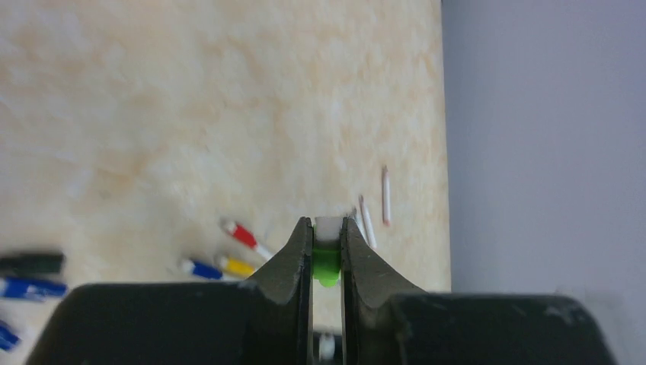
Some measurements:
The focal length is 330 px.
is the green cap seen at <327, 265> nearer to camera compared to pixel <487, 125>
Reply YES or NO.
YES.

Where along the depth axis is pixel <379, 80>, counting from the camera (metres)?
It's 0.464 m away.

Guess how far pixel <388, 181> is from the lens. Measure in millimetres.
488 mm.

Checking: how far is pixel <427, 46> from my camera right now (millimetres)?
547 mm, roughly.

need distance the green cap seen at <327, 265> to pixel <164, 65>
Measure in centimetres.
It's about 22.8 cm.

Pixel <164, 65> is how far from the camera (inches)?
About 10.4 in from the camera.

